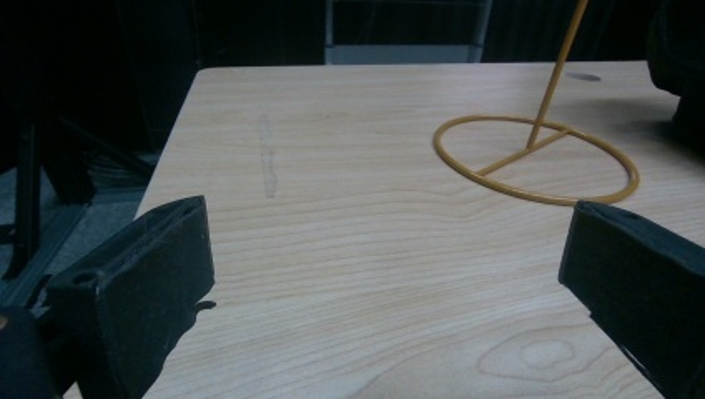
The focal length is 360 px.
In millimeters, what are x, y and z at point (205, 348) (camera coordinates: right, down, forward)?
(-59, 60, 144)

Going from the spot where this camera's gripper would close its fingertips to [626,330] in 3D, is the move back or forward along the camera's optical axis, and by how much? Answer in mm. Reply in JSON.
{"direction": "back", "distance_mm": 40}

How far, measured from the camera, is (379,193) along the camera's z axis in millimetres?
245

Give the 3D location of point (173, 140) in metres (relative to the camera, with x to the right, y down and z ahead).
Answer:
(-0.149, -0.049, 0.302)

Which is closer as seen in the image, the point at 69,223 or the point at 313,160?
the point at 313,160

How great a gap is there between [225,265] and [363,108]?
0.246 metres

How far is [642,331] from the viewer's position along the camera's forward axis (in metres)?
0.069

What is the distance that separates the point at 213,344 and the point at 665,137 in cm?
43.7

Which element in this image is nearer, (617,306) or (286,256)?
(617,306)

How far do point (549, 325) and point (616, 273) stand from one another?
0.099 metres

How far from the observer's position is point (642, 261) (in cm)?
6.9

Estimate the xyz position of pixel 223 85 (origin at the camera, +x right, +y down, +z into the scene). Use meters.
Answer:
(-0.151, -0.135, 0.427)

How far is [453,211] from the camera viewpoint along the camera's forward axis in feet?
0.753

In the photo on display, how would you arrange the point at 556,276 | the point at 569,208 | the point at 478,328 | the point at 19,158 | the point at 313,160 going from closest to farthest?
the point at 478,328 < the point at 556,276 < the point at 569,208 < the point at 313,160 < the point at 19,158

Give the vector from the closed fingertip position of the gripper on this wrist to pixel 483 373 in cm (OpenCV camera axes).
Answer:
(4.1, 6.1, 2.7)

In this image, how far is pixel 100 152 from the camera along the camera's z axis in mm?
1152

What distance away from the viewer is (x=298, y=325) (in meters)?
0.155

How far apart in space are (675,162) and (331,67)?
0.408 meters

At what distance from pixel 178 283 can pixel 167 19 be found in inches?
55.82

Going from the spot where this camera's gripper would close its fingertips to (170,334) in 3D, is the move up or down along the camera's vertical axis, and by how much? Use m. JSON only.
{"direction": "down", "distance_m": 0.021}

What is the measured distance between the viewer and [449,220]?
0.223 metres

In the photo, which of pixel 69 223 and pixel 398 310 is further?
pixel 69 223

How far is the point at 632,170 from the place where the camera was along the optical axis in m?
0.278

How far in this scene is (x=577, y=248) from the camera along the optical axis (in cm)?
8.6

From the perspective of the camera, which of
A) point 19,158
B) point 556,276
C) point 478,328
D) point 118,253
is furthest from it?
point 19,158

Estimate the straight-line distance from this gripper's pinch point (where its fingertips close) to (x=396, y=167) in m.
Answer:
0.170

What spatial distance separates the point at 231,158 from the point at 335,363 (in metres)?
0.188
